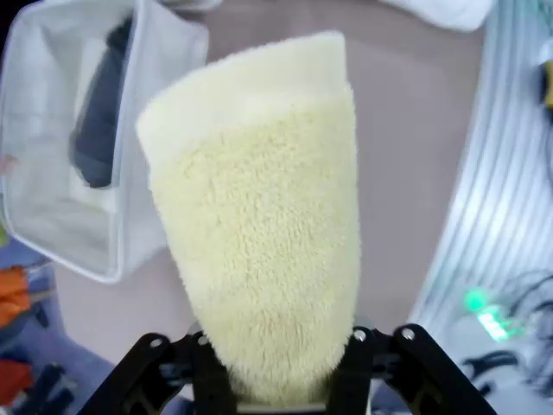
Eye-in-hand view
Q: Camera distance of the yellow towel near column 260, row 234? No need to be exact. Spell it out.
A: eight centimetres
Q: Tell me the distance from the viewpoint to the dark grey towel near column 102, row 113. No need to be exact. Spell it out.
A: thirty centimetres
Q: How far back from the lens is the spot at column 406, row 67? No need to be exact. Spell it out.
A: thirty centimetres
